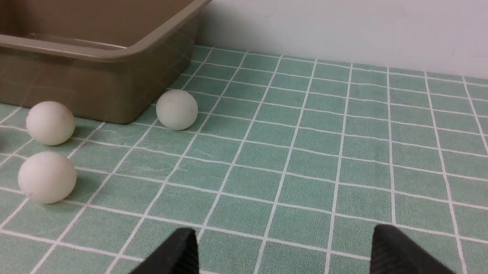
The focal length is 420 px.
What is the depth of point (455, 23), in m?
0.550
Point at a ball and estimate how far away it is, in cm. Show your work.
Position in the image: (47, 177)
Opposite edges: (35, 200), (58, 154)
Size in the image = √((58 − 35)² + (200 − 154)²) = 51 px
Real size ≈ 4.0 cm
Depth = focal length × real size / size in the image = 420 × 4.0 / 51 = 32.9 cm
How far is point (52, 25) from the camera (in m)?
0.603
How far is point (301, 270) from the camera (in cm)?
29.9
